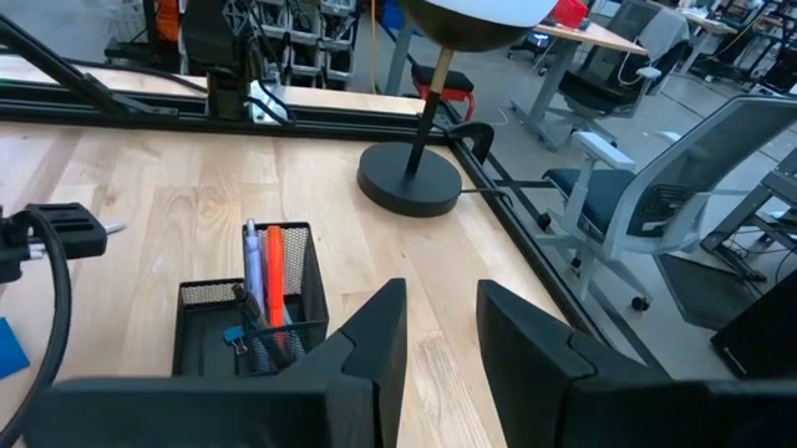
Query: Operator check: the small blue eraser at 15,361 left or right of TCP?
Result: left
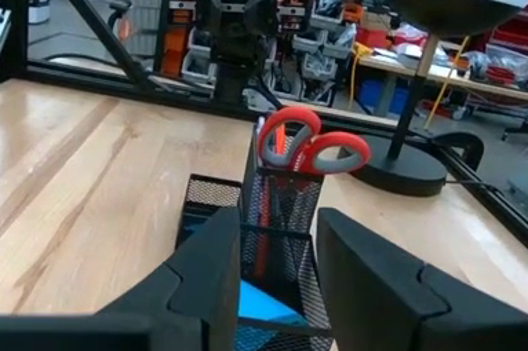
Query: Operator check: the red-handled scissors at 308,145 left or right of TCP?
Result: right
